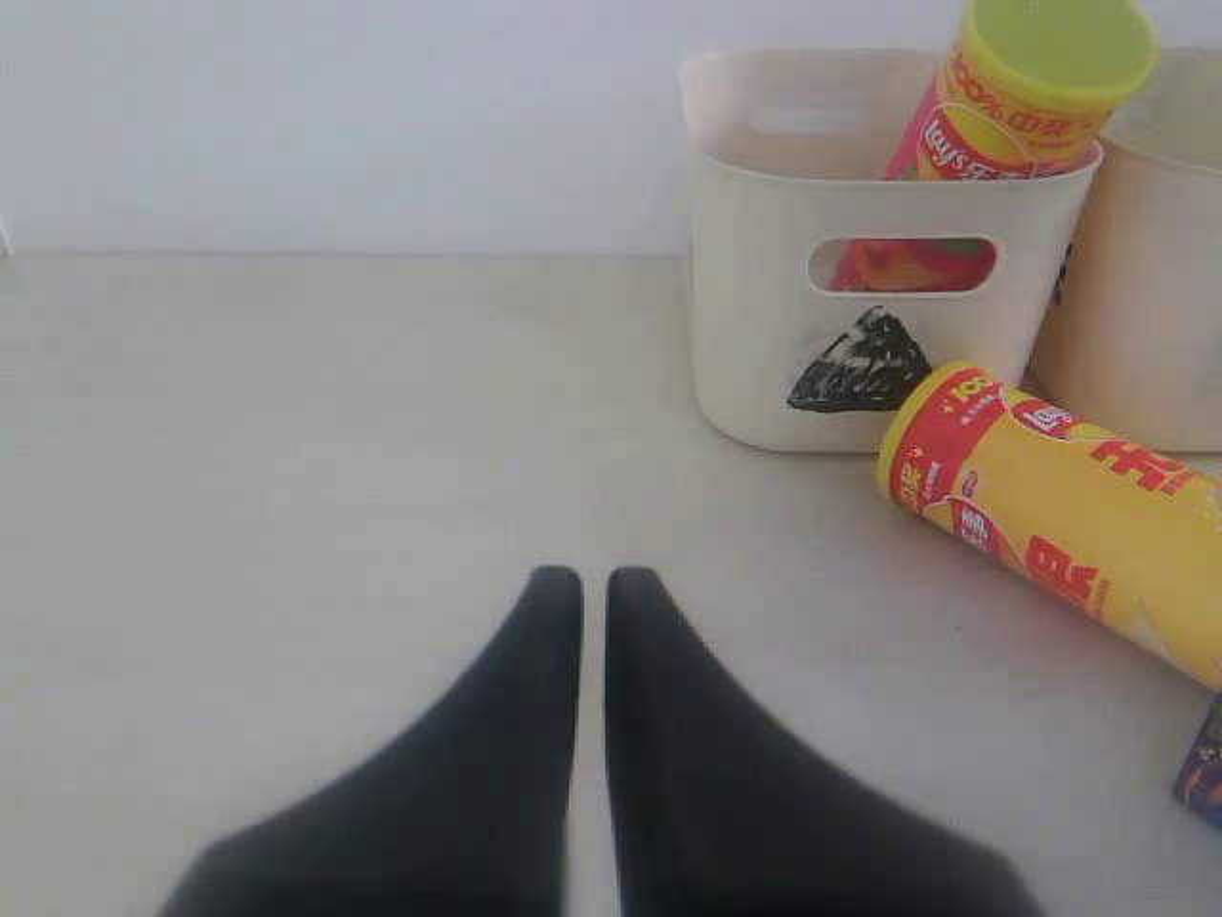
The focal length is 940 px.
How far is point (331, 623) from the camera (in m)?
0.38
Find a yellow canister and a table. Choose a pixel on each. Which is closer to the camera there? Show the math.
Yellow canister: at (1070, 535), depth ~ 34.4 cm
Table: at (289, 478), depth ~ 46.1 cm
Depths: 34.4 < 46.1
Closer: yellow canister
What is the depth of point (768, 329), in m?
0.43
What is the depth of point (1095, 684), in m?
0.35
